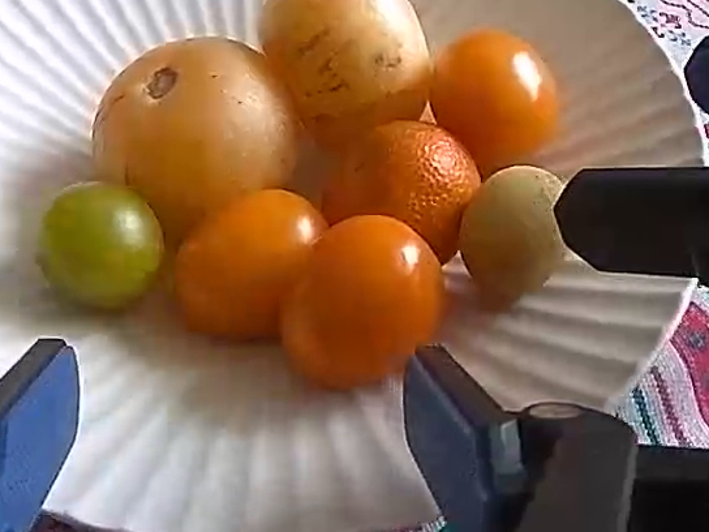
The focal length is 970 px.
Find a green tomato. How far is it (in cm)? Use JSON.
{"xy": [99, 240], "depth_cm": 21.1}
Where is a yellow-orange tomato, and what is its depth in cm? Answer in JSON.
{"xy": [490, 88], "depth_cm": 22.2}
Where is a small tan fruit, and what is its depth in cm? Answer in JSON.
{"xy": [512, 247], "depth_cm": 19.9}
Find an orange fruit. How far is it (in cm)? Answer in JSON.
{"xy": [237, 270], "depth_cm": 20.9}
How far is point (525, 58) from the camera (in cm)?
22.7
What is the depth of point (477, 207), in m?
0.204
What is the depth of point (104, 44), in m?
0.281
